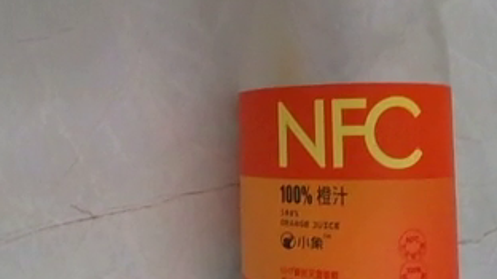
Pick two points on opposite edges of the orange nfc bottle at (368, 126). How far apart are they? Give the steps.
Actual size ~ 5.4 cm
Endpoints: (240, 131), (452, 123)
Size in the image = sqrt((452 - 240)**2 + (131 - 123)**2) = 212 px
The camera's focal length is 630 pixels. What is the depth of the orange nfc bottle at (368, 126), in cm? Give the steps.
Distance from the camera = focal length * actual size / size in the image = 630 * 5.4 / 212 = 16.0 cm
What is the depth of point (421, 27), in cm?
16.2
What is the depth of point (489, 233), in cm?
24.3
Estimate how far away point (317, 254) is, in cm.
15.3
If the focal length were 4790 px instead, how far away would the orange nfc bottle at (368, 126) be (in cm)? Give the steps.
Distance from the camera = focal length * actual size / size in the image = 4790 * 5.4 / 212 = 122.0 cm
